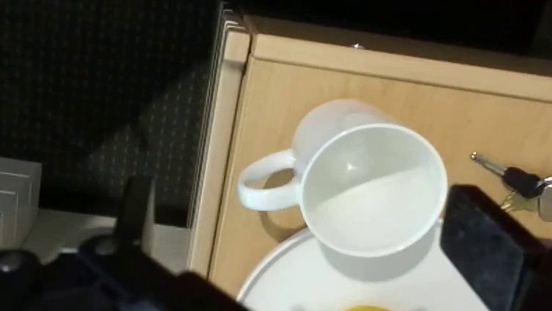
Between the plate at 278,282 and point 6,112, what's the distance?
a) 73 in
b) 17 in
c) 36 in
c

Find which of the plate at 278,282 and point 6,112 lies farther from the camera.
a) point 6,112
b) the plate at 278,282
a

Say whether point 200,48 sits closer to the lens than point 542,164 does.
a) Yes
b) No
b

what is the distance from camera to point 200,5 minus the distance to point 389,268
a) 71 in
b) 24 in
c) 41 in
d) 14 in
b

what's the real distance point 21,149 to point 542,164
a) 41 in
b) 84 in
a

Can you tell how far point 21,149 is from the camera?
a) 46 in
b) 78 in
a

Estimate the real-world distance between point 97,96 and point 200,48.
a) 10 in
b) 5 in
a

